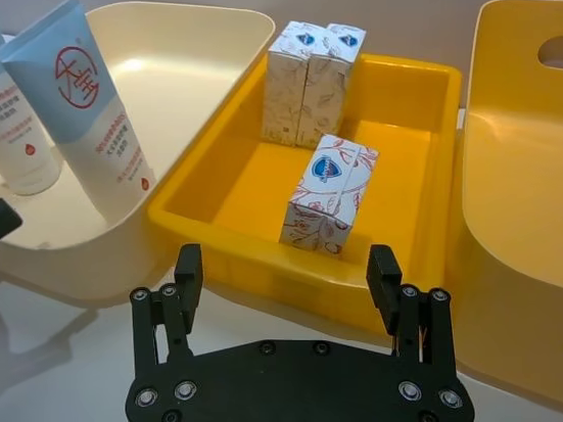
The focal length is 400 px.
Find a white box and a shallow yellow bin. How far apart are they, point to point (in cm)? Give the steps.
White box: pixel (298, 39), depth: about 34.0 cm
Shallow yellow bin: pixel (530, 166), depth: about 36.1 cm
Gap in the image plane: about 23.8 cm
Depth gap = 36.1 - 34.0 = 2.1 cm
Total distance = sqrt(gap in the image plane^2 + depth gap^2) = sqrt(23.8^2 + 2.1^2) = 23.9 cm
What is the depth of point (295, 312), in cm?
27.6
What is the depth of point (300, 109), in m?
0.359
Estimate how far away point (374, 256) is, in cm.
16.7
